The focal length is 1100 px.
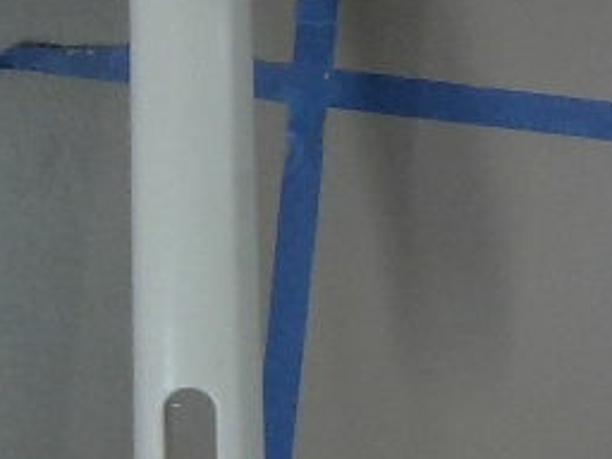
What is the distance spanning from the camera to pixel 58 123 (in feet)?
0.928

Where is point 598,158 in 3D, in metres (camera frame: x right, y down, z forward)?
(0.075, -0.018, 0.277)

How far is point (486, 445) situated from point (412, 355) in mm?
34

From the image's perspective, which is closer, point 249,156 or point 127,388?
point 249,156

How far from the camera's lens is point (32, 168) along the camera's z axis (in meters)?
0.287

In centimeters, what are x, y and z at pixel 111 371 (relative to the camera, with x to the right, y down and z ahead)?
(-5.1, 3.8, 30.1)

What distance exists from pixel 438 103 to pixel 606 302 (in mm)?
70

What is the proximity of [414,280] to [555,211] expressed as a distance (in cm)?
4.1

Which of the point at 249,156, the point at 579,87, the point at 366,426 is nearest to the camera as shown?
the point at 249,156

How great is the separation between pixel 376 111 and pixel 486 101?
0.091 feet

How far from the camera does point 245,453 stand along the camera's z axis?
21.3 centimetres

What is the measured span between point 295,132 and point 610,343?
101 mm

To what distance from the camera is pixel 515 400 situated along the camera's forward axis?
11.70 inches

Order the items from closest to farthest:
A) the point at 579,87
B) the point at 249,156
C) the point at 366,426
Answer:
the point at 249,156
the point at 579,87
the point at 366,426

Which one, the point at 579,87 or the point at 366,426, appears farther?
the point at 366,426

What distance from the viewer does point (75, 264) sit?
0.963 feet

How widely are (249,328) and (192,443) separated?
0.024m

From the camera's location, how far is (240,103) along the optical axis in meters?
0.214

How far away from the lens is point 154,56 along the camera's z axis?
0.695 ft

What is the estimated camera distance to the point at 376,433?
302 millimetres

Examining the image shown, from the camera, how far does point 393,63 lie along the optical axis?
0.896 feet

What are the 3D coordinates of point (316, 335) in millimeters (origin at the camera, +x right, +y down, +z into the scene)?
(3, 28, 295)

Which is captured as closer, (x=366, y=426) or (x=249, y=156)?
(x=249, y=156)
